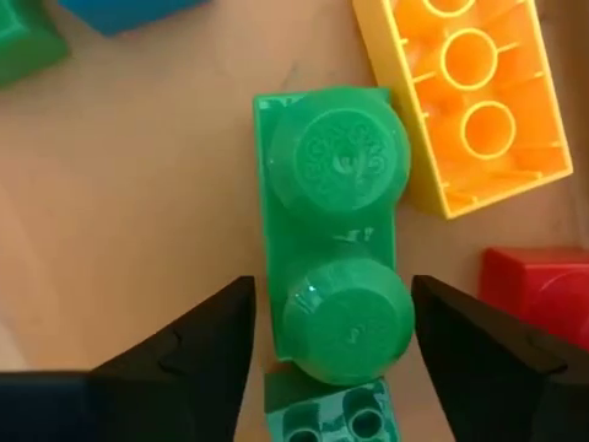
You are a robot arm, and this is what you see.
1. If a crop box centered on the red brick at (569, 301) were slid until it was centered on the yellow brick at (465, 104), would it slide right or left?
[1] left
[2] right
1
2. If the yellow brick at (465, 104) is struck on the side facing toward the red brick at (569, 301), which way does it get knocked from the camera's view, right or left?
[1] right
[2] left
2
